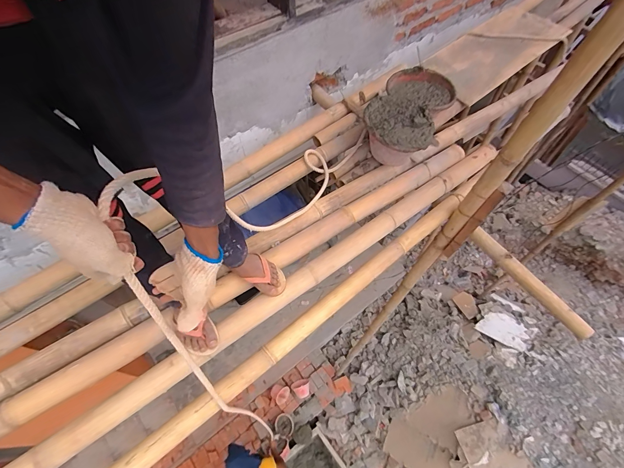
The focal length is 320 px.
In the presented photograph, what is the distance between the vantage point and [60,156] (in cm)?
46.6

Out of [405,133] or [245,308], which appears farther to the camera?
[405,133]

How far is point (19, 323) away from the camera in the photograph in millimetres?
891

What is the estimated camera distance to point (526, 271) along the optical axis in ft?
3.72

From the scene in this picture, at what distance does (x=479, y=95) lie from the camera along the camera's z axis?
1374 mm

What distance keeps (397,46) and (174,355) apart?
1668 mm

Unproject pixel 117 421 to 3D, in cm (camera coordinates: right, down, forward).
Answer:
(-48.7, 47.0, 79.3)

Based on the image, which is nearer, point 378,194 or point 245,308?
point 245,308

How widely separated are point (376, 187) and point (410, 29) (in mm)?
925

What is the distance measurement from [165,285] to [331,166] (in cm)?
85.2

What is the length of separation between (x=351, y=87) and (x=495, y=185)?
92.9 cm

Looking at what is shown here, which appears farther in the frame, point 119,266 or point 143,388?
point 143,388

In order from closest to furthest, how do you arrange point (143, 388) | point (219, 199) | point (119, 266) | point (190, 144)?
point (190, 144) → point (119, 266) → point (219, 199) → point (143, 388)

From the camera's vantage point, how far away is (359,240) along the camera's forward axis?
108.4 centimetres

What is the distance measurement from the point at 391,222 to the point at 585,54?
630 mm

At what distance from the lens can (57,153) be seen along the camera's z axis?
46.3 cm

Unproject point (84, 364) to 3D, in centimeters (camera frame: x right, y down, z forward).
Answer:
(-60.0, 34.3, 83.6)

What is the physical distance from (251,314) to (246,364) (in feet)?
0.44

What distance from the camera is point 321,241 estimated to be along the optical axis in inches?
42.39

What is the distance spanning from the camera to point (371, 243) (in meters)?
1.09

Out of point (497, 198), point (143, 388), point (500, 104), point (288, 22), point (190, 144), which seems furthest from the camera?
point (500, 104)

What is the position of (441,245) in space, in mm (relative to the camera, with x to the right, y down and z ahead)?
(513, 44, 1254)

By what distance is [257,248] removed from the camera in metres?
1.02
